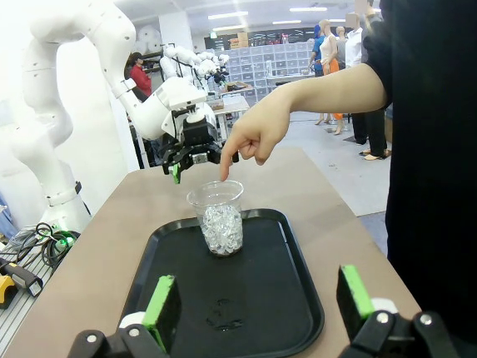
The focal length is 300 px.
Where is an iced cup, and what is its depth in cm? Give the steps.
Location: (215, 200)
Opposite edges: (215, 181), (215, 254)
Size in the image = 254 - 181 = 73 px
Physical size: about 11.4 cm
Depth = focal length * physical size / size in the image = 300 * 11.4 / 73 = 46.8 cm
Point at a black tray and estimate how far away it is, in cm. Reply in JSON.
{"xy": [252, 306], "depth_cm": 35.8}
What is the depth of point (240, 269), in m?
0.433
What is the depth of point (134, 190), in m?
0.850
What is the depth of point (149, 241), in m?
0.537
